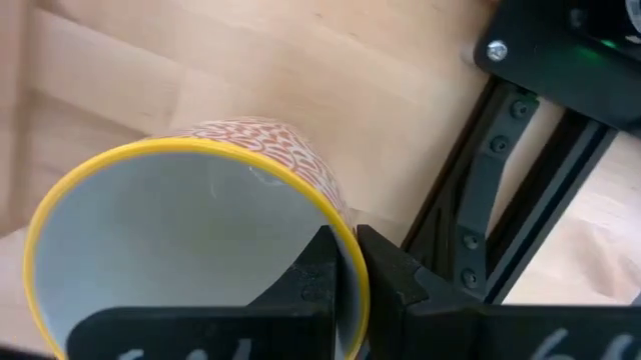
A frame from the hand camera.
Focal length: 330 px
Distance from camera to the yellow-rimmed mug located at (190, 240): does it exceed 20 centimeters?

nope

How far is the spot at (430, 205) from where the picture was taken?

Around 21.0 centimeters.

closer one? the spot at (67, 31) / the spot at (528, 271)

The closer one is the spot at (67, 31).

Measure how much further back the spot at (67, 60) is relative to the spot at (159, 221).

5.6 centimeters more distance.

